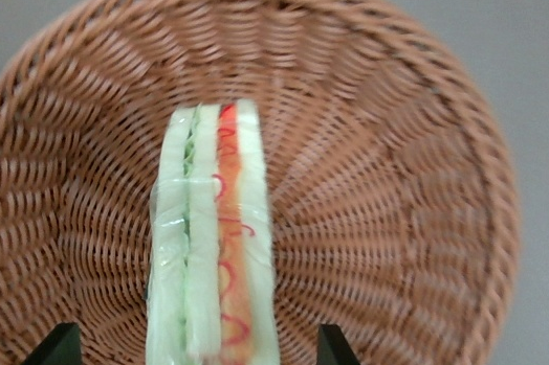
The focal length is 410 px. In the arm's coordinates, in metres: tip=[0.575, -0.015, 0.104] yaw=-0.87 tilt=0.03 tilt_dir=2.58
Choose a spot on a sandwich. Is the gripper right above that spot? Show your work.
Sandwich: at (210, 270)
Where the gripper would land: (202, 330)
Error right in the picture ≈ 0.004 m
Error up in the picture ≈ 0.027 m
Picture right, in the arm's axes = (cos(yaw), sin(yaw)) = (cos(-0.87), sin(-0.87)) = (0.645, -0.764)
Picture up, in the arm's axes = (-sin(yaw), cos(yaw)) = (0.764, 0.645)
Move = error right · picture right + error up · picture up = 0.004 · (0.645, -0.764) + 0.027 · (0.764, 0.645) = (0.023, 0.014) m
Goal = tip + move = (0.575, -0.015) + (0.023, 0.014) = (0.598, -0.001) m
Length of the move = √(0.023² + 0.014²) = 0.027 m
Lined up (within 0.02 m)? 0.027 ≥ 0.02, so no
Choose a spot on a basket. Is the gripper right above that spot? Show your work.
Basket: at (387, 207)
Where the gripper would land: (202, 330)
Error right in the picture ≈ 0.104 m
Error up in the picture ≈ 0.032 m
Picture right, in the arm's axes = (cos(yaw), sin(yaw)) = (cos(-0.87), sin(-0.87)) = (0.645, -0.764)
Picture up, in the arm's axes = (-sin(yaw), cos(yaw)) = (0.764, 0.645)
Move = error right · picture right + error up · picture up = 0.104 · (0.645, -0.764) + 0.032 · (0.764, 0.645) = (0.092, -0.059) m
Goal = tip + move = (0.575, -0.015) + (0.092, -0.059) = (0.667, -0.074) m
Length of the move = √(0.092² + (-0.059)²) = 0.109 m
Lined up (within 0.02 m)? 0.109 ≥ 0.02, so no
